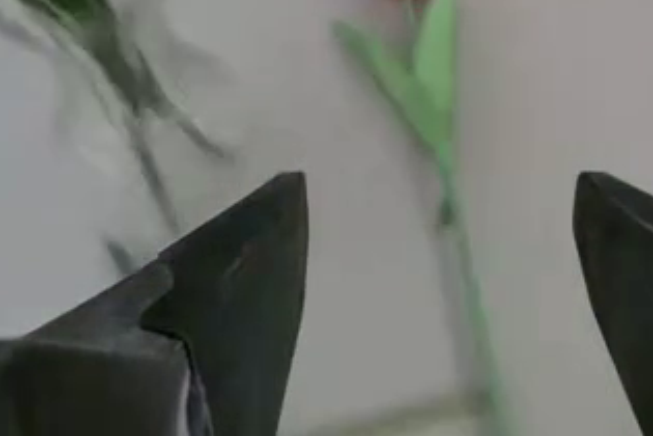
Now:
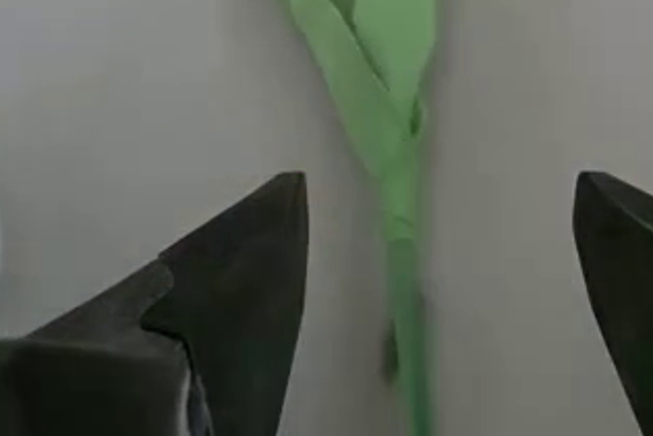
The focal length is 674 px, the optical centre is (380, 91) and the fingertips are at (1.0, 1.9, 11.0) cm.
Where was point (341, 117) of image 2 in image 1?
[415, 128]
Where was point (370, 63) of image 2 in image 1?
[426, 99]
